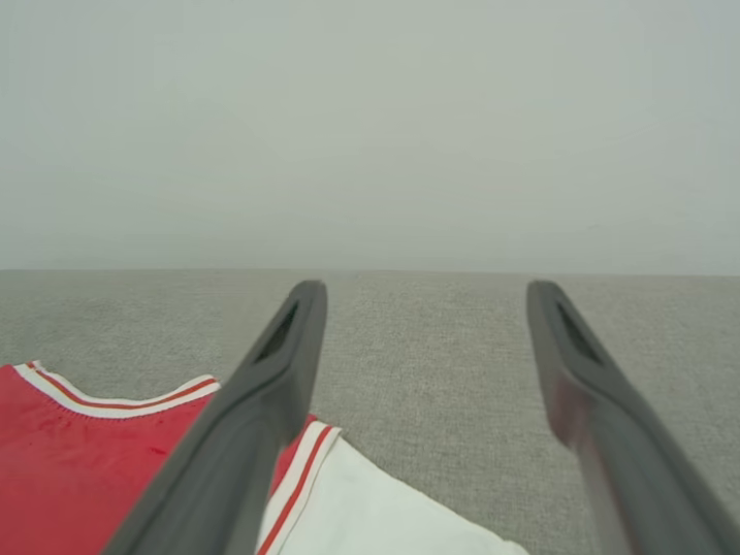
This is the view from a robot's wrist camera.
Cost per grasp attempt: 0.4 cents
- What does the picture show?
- A red and white garment lies on a grey fabric surface in front of a plain pale wall, with two dark gripper fingers in the foreground.
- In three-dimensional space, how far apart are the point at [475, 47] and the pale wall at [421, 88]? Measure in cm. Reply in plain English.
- The distance of the point at [475, 47] from the pale wall at [421, 88] is about 6.8 cm.
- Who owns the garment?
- I can't tell who owns it from the photo.
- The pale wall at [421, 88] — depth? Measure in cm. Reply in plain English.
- The distance from the camera to the pale wall at [421, 88] is 53.3 cm.
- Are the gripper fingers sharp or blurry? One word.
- Blurry
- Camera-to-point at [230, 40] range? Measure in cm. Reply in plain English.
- From the lens, the point at [230, 40] is about 56.4 cm away.
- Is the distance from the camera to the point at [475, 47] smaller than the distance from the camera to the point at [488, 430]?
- No
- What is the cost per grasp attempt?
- Each grasp attempt costs 0.4 cents.
